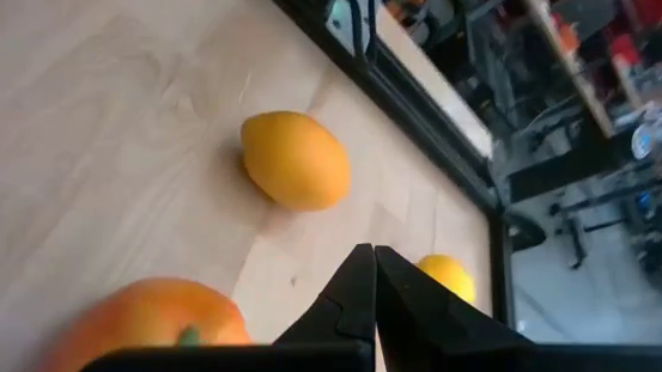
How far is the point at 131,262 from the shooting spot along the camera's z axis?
0.628ft

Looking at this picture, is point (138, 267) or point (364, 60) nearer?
point (138, 267)

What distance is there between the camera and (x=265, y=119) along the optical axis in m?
0.235

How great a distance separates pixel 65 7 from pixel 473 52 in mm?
2035

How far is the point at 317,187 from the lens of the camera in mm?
243

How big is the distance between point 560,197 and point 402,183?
402.9 cm

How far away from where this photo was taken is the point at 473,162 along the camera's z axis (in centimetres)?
50.5

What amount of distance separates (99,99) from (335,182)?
14.1 cm

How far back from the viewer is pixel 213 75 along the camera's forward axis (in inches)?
10.66

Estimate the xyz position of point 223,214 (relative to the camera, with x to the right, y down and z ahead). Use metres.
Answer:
(-0.066, 0.018, 0.237)

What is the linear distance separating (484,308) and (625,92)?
148.78 inches

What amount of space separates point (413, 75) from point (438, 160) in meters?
0.103

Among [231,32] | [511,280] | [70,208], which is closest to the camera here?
[70,208]

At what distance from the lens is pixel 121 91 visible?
8.64 inches

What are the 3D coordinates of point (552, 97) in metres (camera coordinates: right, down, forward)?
(1.878, -0.751, 3.248)

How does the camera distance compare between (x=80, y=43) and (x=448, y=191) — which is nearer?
(x=80, y=43)

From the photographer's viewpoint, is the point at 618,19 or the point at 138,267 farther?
the point at 618,19

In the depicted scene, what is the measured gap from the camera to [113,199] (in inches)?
7.72

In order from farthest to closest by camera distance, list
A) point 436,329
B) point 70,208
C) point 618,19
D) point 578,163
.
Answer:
point 618,19, point 578,163, point 70,208, point 436,329

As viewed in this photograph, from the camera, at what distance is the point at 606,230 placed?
3905 millimetres

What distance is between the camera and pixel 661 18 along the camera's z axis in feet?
11.061

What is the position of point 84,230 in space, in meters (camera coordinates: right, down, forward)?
(-0.116, 0.021, 0.182)

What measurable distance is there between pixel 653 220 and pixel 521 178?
293.8 centimetres
